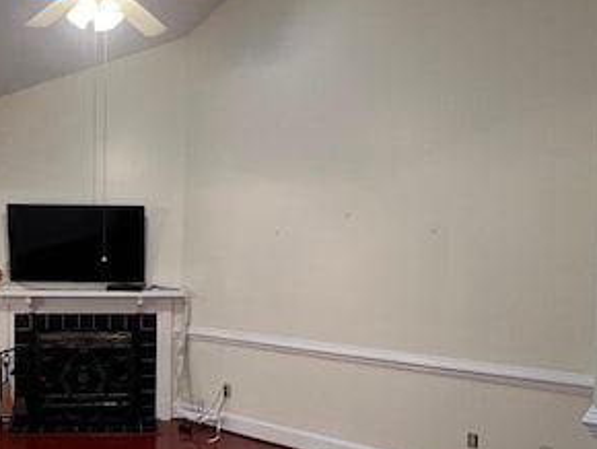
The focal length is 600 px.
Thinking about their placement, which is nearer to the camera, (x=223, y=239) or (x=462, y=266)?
(x=462, y=266)

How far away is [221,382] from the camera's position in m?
4.80

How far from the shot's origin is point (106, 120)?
4.95 metres

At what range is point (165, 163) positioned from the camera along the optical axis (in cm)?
502

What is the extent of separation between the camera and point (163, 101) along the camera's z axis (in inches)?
198

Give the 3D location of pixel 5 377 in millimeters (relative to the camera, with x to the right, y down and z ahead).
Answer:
(-2401, 1256, 4508)

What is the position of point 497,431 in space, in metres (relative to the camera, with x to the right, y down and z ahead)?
(1.12, 1.22, 3.72)

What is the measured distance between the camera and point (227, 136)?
485 centimetres

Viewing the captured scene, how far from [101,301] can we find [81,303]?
0.17m

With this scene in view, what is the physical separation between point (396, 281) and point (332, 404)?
990 millimetres

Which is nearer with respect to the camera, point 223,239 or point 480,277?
point 480,277

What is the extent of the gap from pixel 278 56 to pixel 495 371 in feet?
8.59

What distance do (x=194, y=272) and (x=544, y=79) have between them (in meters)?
2.78

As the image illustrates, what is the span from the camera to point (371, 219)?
13.7ft

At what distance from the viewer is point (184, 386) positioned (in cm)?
497

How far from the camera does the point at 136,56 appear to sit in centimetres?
503

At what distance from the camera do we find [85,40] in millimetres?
4569

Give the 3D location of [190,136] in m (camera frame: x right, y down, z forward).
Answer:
(-0.92, -0.73, 5.04)

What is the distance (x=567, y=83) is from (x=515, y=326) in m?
1.34

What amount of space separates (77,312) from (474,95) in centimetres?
327
